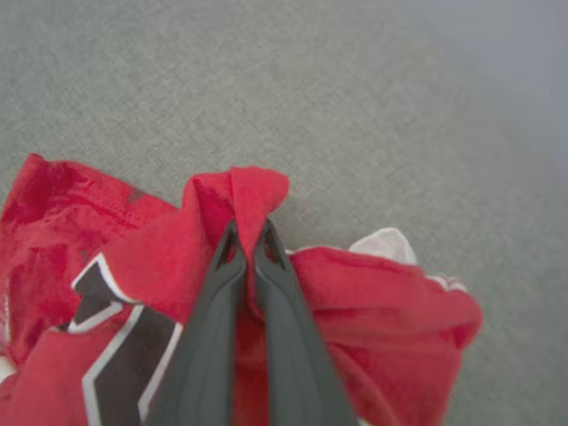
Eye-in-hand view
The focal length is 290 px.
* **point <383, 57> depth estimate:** 192 mm
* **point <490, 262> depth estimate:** 169 mm
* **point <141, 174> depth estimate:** 139 mm
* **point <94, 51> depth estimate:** 148 mm
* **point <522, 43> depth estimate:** 312 mm
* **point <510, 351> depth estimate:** 160 mm
